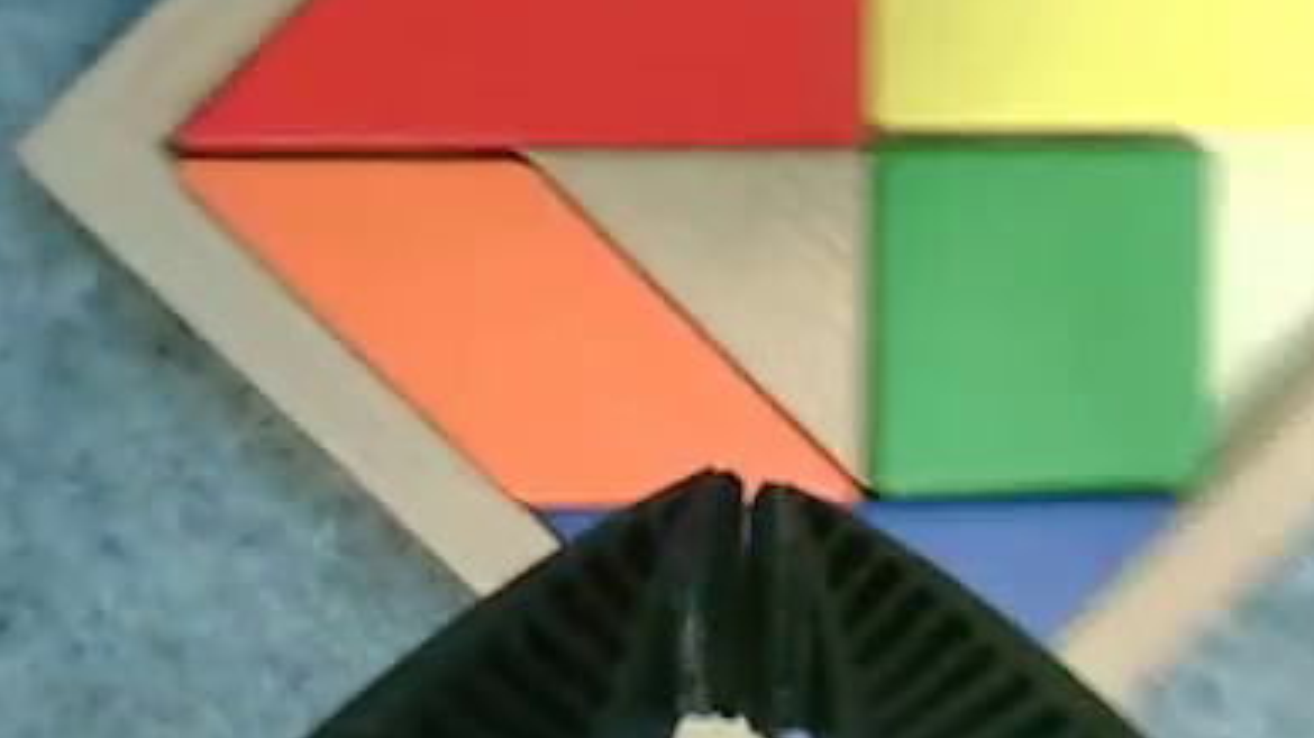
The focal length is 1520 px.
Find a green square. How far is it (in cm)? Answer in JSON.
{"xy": [1042, 267], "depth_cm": 15.5}
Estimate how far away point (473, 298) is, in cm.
15.2
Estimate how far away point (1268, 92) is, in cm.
15.5
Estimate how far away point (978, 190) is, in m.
0.153
